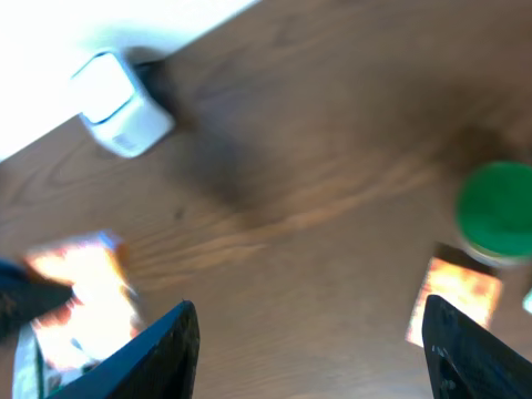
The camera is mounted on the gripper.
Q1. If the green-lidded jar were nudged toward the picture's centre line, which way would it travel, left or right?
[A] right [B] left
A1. [B] left

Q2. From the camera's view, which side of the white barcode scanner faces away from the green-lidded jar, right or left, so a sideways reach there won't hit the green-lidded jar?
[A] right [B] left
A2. [B] left

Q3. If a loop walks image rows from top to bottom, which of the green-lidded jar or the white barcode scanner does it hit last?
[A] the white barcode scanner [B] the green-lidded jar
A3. [B] the green-lidded jar

